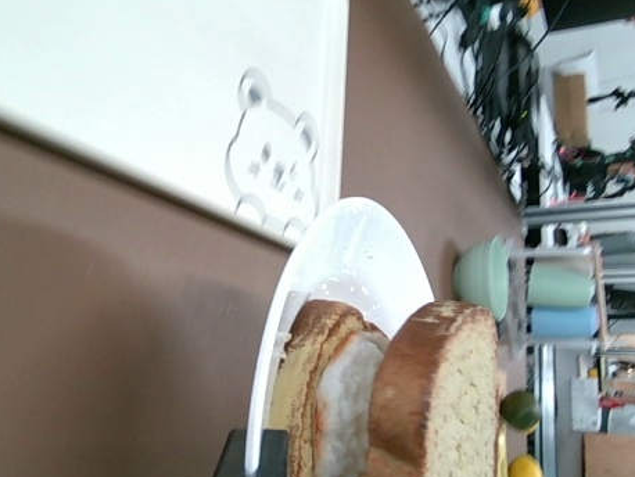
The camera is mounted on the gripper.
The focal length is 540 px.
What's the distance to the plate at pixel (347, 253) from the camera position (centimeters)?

23.6 cm

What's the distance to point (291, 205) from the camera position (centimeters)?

39.3 cm

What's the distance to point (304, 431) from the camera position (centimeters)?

17.2 cm

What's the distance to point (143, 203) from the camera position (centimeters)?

27.2 cm

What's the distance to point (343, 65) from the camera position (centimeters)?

47.8 cm

